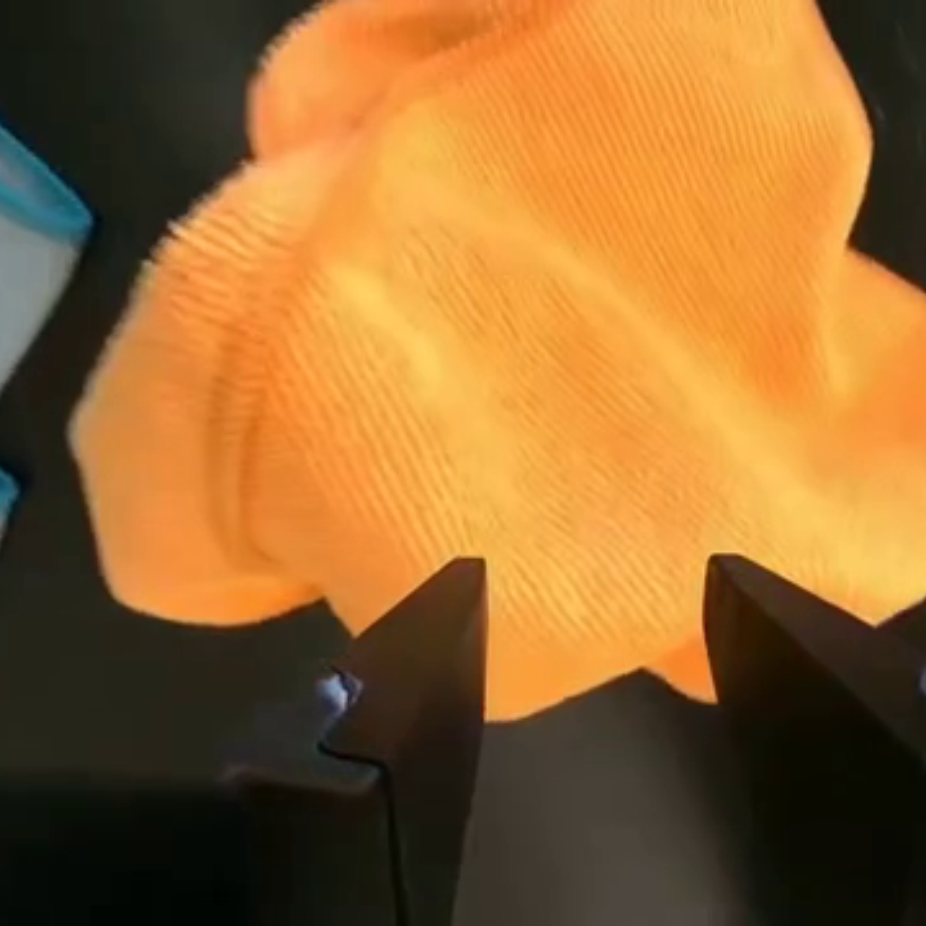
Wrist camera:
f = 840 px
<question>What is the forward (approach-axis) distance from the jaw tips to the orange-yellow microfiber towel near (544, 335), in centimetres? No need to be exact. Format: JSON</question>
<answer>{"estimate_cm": 7}</answer>
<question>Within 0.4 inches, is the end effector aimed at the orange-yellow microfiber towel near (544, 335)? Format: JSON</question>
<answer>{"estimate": false}</answer>
